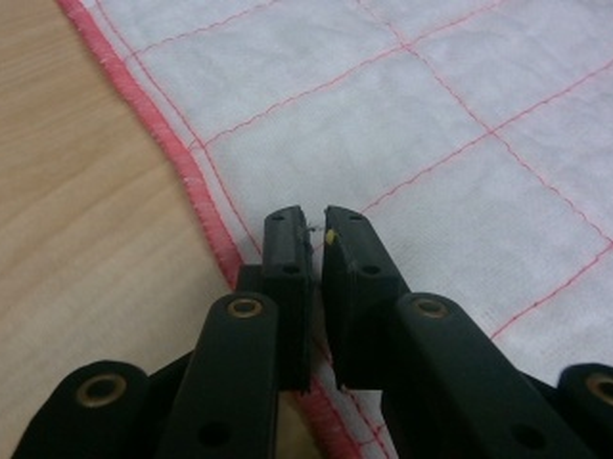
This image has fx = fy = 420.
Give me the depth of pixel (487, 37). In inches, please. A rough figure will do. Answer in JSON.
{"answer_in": 6}
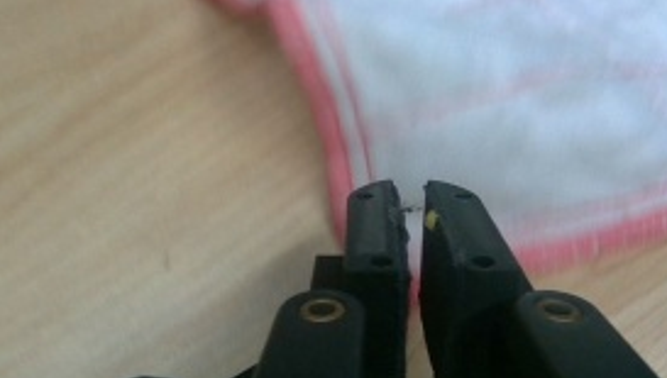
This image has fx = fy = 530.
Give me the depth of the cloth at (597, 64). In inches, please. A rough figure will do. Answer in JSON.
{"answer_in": 6}
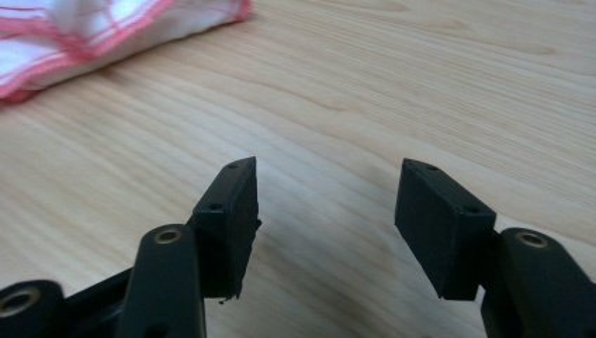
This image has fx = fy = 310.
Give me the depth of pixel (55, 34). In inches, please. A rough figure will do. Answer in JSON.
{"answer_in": 5}
